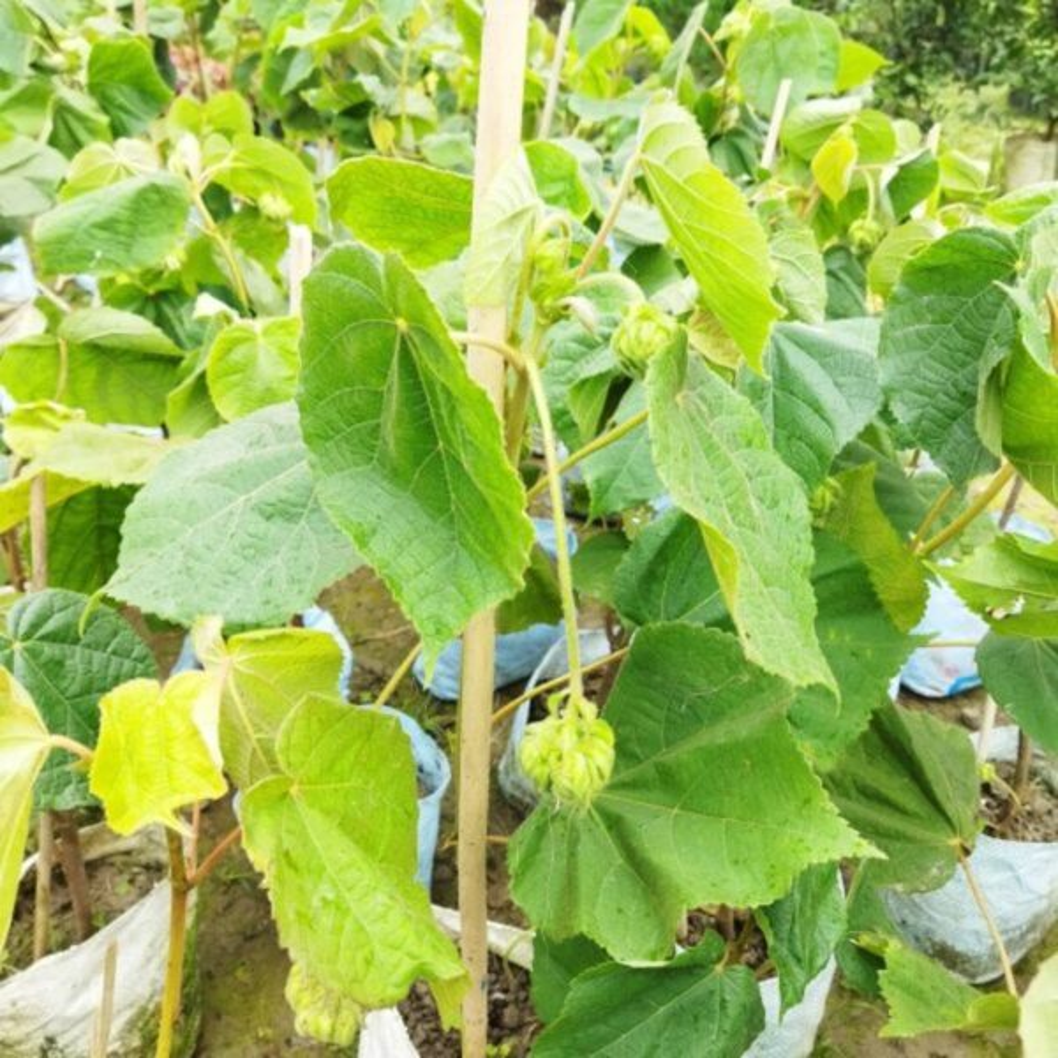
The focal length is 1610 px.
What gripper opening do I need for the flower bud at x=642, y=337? For the flower bud at x=642, y=337, the width is 3.4 centimeters.
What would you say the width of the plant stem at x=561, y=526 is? Width-wise, the plant stem at x=561, y=526 comes in at 0.5 centimeters.
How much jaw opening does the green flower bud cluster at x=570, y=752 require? Measured across, the green flower bud cluster at x=570, y=752 comes to 4.4 centimeters.
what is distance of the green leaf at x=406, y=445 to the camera Measured from the camera, the green leaf at x=406, y=445 is 75.9 centimeters away.
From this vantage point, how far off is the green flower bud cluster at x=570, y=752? The depth of the green flower bud cluster at x=570, y=752 is 75.9 centimeters.
